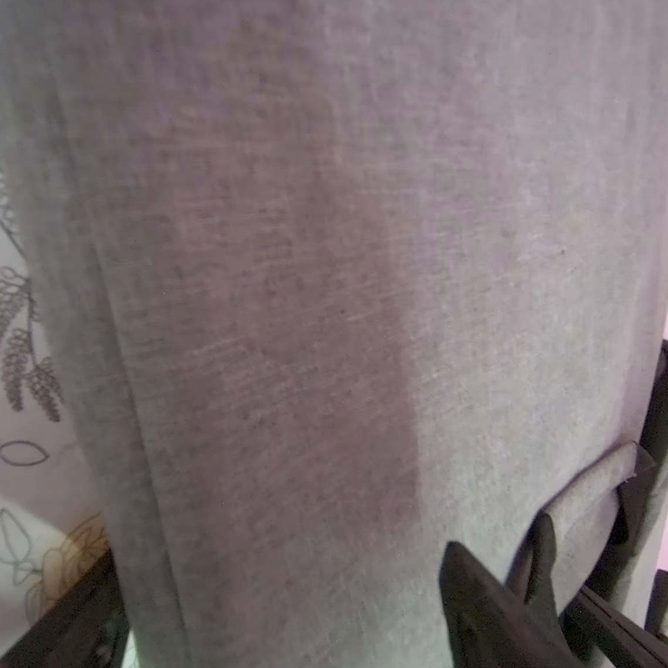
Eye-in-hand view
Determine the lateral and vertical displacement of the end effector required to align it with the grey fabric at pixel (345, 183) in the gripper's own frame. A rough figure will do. Right by 11 millimetres / up by 78 millimetres.
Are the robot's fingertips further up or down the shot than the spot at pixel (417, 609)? Up.
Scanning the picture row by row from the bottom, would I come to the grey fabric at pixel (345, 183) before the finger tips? No.
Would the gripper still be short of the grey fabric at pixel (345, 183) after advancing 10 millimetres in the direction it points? Yes.
